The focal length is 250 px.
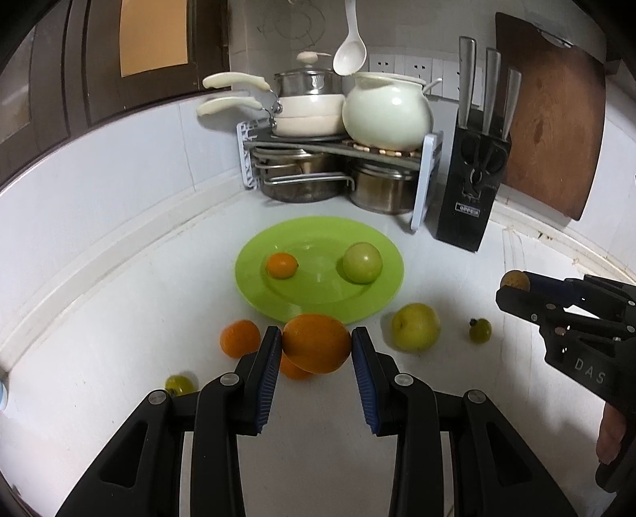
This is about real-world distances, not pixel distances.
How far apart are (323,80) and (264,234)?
317 millimetres

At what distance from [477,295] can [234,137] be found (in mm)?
561

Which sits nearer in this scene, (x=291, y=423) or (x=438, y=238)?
(x=291, y=423)

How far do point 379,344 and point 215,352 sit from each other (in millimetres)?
171

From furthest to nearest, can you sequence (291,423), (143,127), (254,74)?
1. (254,74)
2. (143,127)
3. (291,423)

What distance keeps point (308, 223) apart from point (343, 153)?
13.1 cm

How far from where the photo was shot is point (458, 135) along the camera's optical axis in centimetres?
27.4

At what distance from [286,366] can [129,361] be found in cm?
19.5

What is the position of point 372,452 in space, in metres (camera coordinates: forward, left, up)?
(0.152, -0.045, -0.156)

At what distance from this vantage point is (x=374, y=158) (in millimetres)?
356

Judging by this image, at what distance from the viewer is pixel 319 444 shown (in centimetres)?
16.1

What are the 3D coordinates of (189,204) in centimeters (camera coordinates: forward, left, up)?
(45.1, 26.1, 11.3)

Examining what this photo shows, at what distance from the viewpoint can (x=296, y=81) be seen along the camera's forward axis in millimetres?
384

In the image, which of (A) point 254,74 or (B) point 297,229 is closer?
(B) point 297,229

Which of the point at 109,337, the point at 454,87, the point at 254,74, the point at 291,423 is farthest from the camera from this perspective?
the point at 254,74

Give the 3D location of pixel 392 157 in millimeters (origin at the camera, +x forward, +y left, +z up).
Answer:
(347, -113, 155)

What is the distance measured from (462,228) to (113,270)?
24.00 inches

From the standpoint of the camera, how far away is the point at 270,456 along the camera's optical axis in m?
0.150

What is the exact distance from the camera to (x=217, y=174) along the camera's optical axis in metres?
0.502

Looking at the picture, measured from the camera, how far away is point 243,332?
0.214m

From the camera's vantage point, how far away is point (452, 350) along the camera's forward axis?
225 millimetres

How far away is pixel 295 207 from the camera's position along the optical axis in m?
0.487

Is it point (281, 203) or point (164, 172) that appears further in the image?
point (281, 203)
